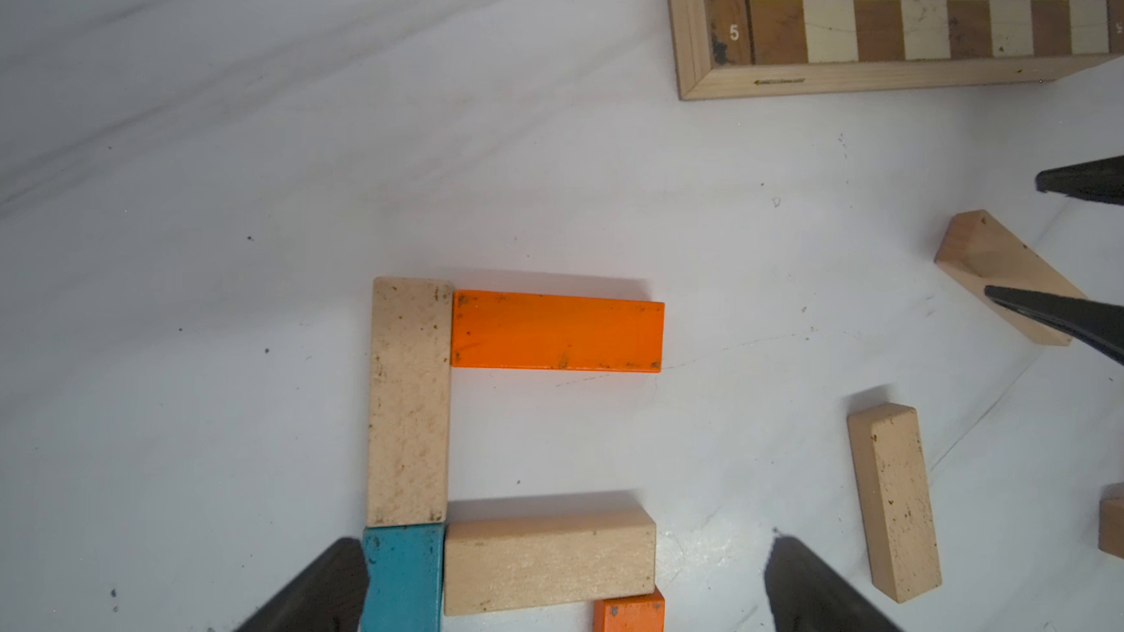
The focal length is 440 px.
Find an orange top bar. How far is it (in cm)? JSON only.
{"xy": [556, 330], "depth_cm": 17.9}
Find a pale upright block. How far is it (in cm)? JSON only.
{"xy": [408, 401], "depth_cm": 16.7}
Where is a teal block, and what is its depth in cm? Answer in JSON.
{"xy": [401, 617], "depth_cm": 16.7}
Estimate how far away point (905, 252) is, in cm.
23.0
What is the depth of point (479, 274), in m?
0.185
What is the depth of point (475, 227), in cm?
18.5
